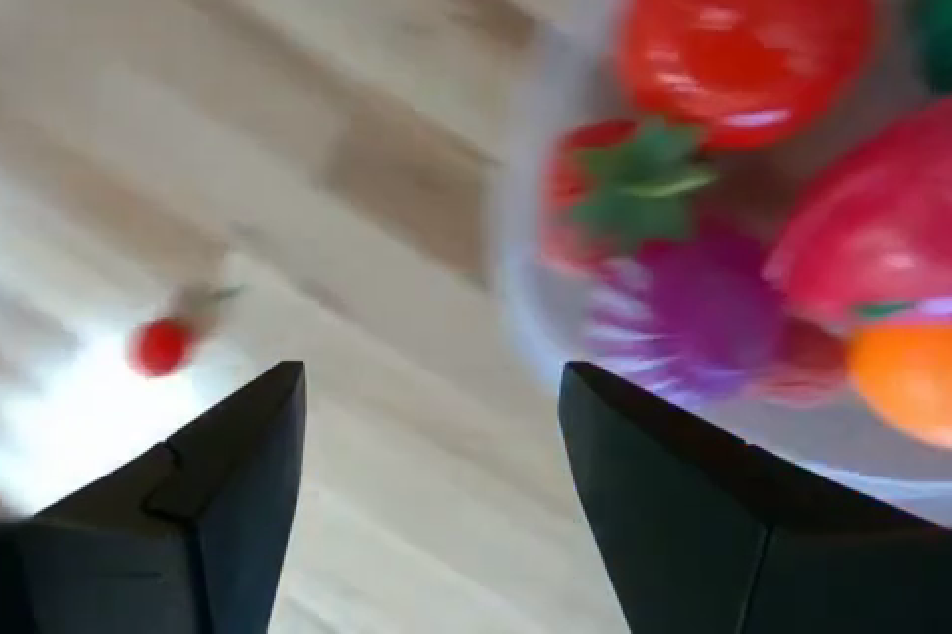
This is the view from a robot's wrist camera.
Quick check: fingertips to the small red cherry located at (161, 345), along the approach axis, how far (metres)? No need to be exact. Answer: about 0.14m
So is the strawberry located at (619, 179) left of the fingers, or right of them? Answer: right
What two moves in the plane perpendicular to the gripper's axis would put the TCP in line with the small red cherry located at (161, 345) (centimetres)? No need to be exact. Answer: left by 10cm, then down by 6cm
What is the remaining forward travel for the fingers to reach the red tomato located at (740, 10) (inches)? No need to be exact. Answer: about 2in
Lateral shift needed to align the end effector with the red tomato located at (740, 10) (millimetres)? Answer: right by 63mm
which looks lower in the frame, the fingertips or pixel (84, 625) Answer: pixel (84, 625)
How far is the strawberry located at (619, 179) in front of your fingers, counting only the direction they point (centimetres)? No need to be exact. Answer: about 7cm
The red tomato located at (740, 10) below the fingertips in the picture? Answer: no
